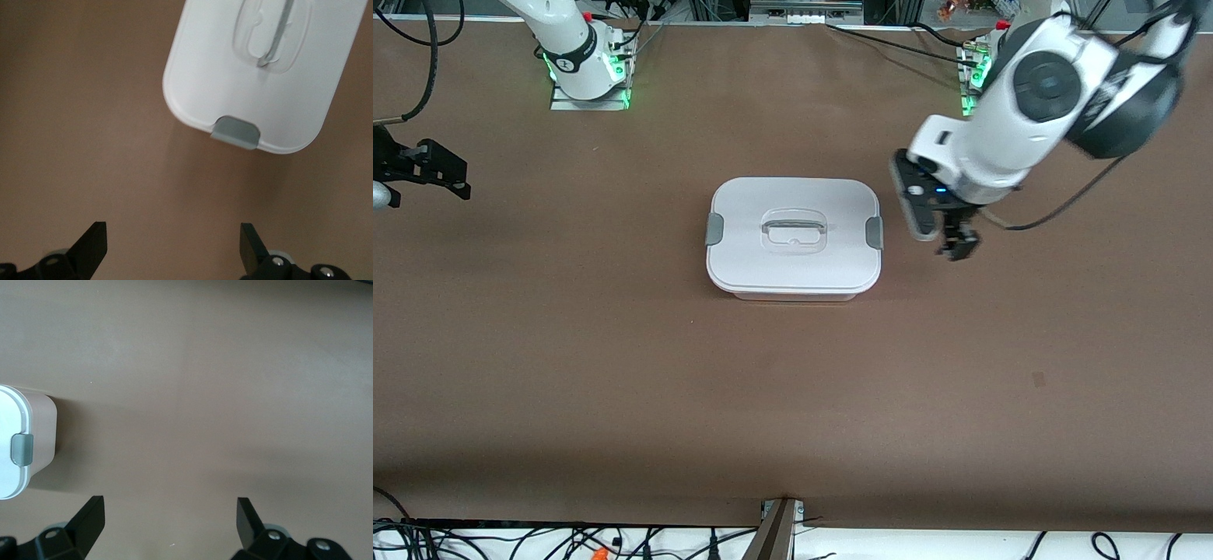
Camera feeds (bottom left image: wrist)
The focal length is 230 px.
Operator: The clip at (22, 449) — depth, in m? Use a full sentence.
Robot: The clip at (22, 449) sits 0.441 meters from the camera.
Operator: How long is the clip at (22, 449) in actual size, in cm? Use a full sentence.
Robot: Physically, the clip at (22, 449) is about 6.8 centimeters in length.
